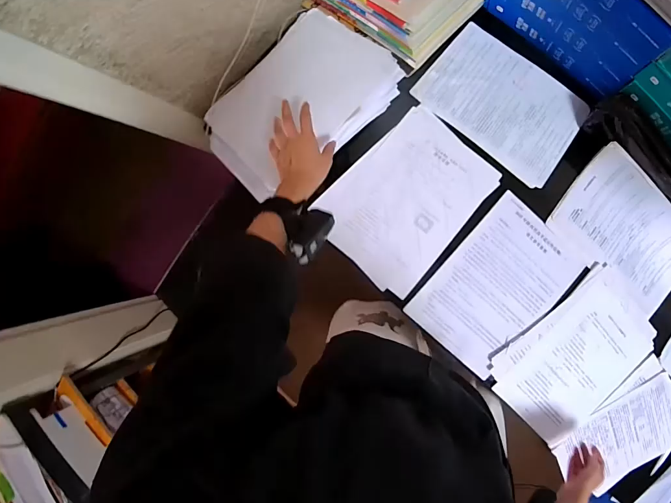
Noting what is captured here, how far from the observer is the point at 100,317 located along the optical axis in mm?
1050

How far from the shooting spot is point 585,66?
556 mm

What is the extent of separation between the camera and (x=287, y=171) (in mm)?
572

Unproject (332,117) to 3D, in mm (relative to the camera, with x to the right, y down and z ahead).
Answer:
(-8, -239, 685)

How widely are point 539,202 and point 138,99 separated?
2.461 ft

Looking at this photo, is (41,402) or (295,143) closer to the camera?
(295,143)

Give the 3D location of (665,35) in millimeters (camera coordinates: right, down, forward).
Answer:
(428, -298, 330)

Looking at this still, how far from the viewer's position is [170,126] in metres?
0.696

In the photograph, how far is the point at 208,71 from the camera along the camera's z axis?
0.681 m

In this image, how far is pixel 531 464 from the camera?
1.160 meters

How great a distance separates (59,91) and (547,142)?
0.846 meters

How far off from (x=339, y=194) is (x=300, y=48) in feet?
0.968

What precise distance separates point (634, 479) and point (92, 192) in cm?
187.6

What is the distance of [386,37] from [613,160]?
476 mm

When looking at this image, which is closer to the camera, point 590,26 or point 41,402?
point 590,26

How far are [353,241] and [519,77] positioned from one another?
1.476ft

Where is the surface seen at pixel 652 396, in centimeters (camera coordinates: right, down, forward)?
(64.9, 29.8, 58.6)

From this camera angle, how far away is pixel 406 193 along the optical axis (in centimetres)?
71.1

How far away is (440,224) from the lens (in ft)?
2.281

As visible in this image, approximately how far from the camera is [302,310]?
40.42 inches
